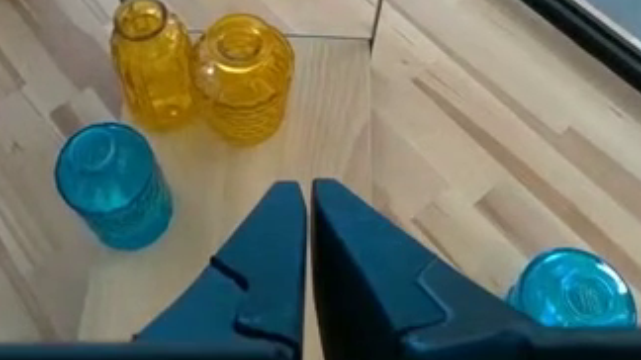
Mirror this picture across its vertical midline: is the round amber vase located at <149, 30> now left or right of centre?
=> right
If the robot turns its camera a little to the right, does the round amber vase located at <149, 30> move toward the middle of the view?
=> no
